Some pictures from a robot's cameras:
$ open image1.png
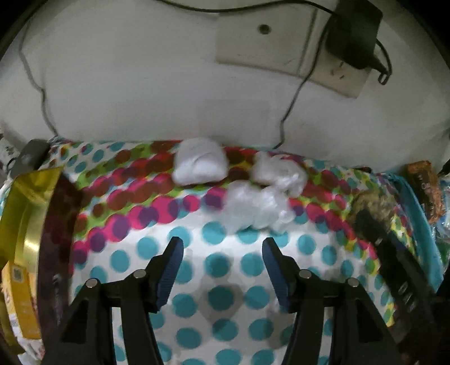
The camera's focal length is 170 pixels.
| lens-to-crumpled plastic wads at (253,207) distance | 15.2 centimeters |
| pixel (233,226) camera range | 16.4 centimeters |
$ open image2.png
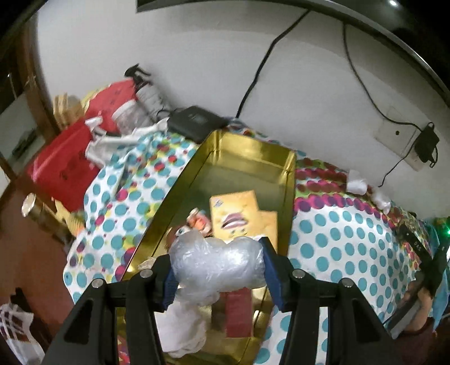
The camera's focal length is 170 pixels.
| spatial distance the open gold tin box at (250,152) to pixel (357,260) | 27.7 centimeters |
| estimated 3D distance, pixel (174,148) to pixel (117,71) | 41.5 centimeters |
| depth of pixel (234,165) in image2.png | 30.8 centimeters |
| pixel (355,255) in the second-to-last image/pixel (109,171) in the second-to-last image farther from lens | Pixel (109,171) in the second-to-last image |
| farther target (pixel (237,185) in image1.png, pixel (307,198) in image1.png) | Pixel (307,198) in image1.png |
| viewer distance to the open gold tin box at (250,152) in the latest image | 30.8 centimeters |
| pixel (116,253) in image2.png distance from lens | 20.6 centimeters |
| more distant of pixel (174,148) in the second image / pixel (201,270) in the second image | Pixel (174,148) in the second image |
